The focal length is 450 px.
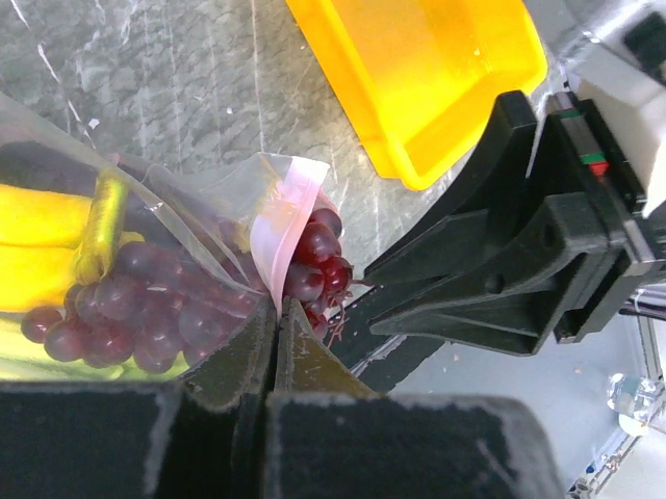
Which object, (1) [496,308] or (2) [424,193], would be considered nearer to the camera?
(1) [496,308]

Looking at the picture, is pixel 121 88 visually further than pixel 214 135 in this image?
No

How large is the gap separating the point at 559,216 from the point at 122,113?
0.320 metres

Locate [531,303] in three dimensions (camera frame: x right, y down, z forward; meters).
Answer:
(0.088, 0.024, 0.206)

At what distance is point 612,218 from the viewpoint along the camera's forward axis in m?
0.149

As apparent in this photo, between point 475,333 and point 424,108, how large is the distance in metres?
0.345

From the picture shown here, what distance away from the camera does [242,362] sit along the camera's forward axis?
89 millimetres

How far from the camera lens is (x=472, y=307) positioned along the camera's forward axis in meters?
0.210

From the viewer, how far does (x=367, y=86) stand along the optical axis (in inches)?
15.35

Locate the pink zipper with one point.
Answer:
(293,224)

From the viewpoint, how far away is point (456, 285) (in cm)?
19.7

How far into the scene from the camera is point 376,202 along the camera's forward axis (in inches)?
19.07

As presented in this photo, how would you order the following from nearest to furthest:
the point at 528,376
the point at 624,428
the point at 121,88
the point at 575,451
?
1. the point at 121,88
2. the point at 528,376
3. the point at 575,451
4. the point at 624,428

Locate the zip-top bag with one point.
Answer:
(204, 197)

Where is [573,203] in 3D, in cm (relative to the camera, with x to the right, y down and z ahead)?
(7.9, -1.5, 15.4)

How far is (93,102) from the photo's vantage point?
0.329 meters

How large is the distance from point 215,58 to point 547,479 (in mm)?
408

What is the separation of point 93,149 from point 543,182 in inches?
12.18

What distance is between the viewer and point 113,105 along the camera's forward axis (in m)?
0.337
